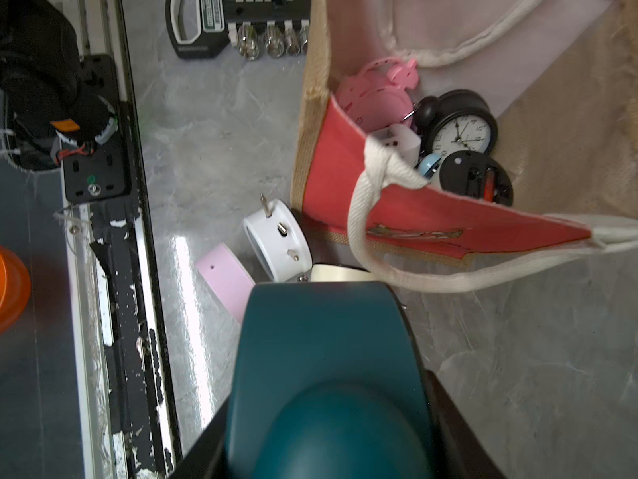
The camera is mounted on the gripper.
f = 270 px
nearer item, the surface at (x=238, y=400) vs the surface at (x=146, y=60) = the surface at (x=238, y=400)
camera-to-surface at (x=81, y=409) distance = 30 cm
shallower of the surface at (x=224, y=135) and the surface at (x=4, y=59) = the surface at (x=4, y=59)
